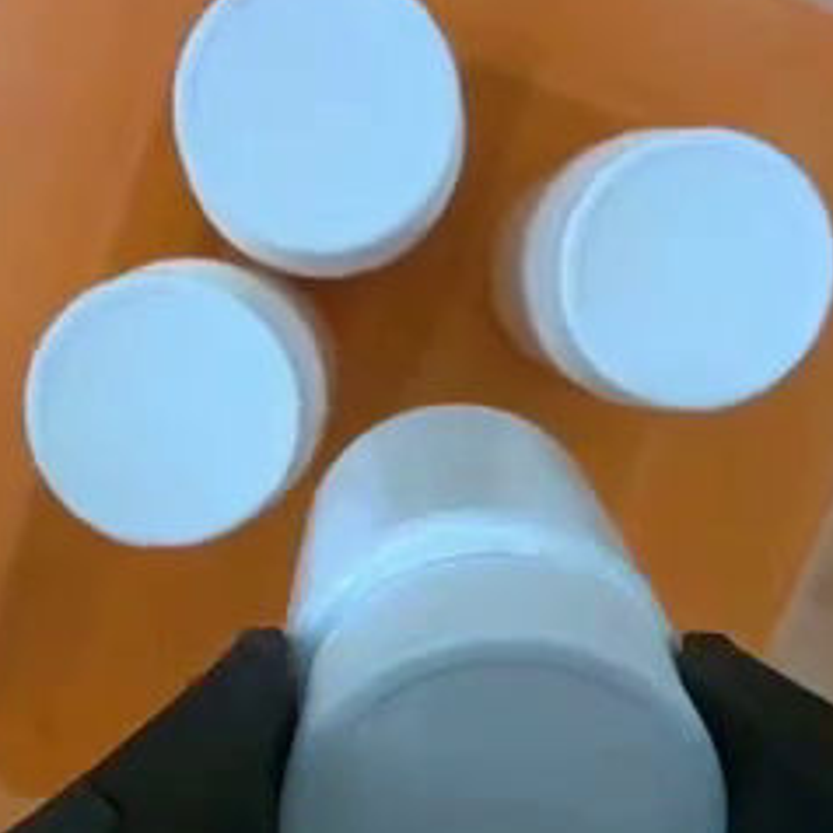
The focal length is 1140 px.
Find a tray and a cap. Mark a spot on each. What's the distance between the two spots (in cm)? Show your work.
Tray: pixel (8, 635), depth ≈ 23.6 cm
Cap: pixel (180, 383), depth ≈ 15.7 cm
Gap across the image ≈ 6.7 cm
Depth gap = 23.6 - 15.7 = 7.9 cm
Straight-line distance = sqrt(gap across the image^2 + depth gap^2) = sqrt(6.7^2 + 7.9^2) = 10.4 cm
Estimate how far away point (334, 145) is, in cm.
15.1
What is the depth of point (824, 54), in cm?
22.1
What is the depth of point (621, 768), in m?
0.089
